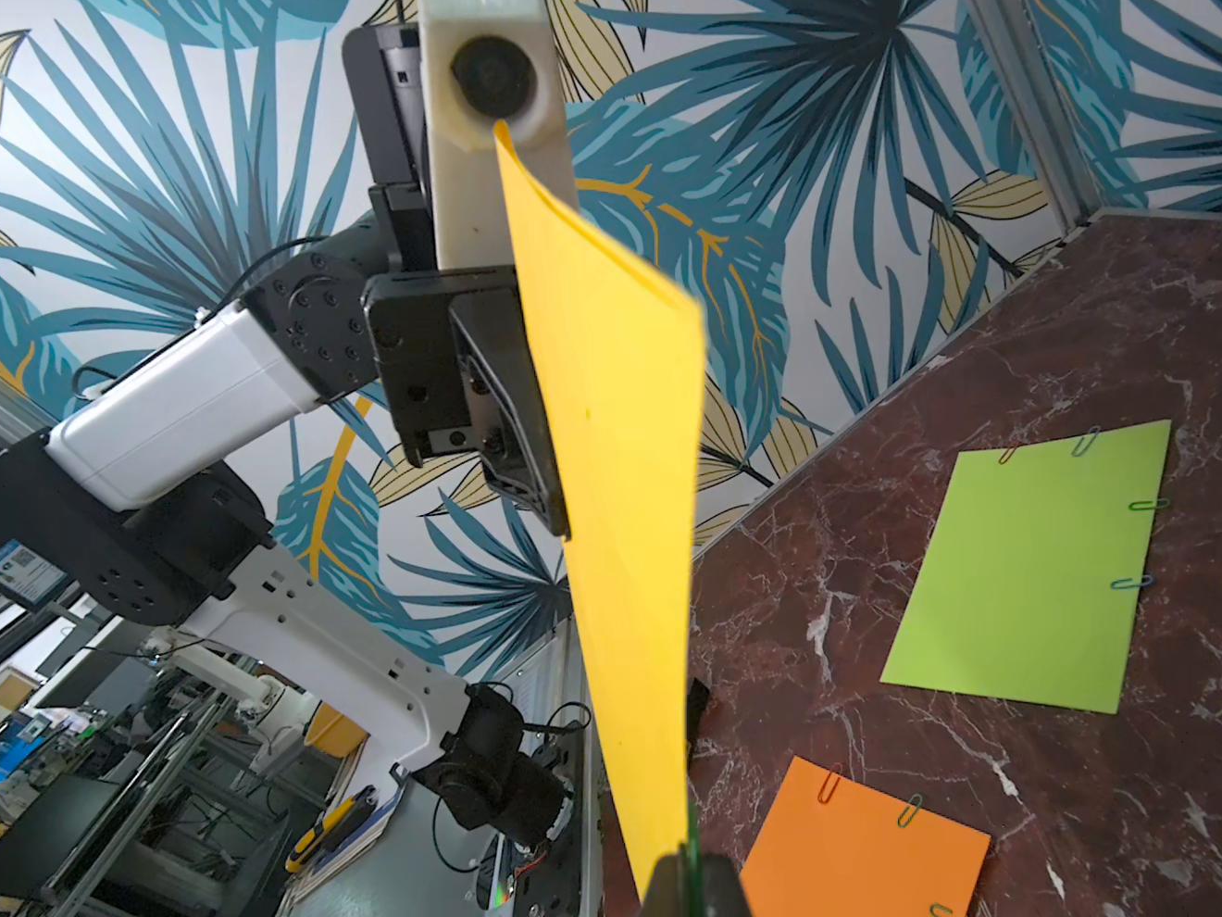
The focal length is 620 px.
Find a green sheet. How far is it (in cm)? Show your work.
Location: (1033, 571)
Endpoints: (934, 529), (1144, 580)
Apparent size = √((1144 − 934)² + (580 − 529)²) = 216 px
Real size ≈ 15.1 cm
Depth = focal length × real size / apparent size = 620 × 15.1 / 216 = 43.3 cm
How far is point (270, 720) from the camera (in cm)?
129.0
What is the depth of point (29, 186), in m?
0.585
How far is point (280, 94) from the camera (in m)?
0.577
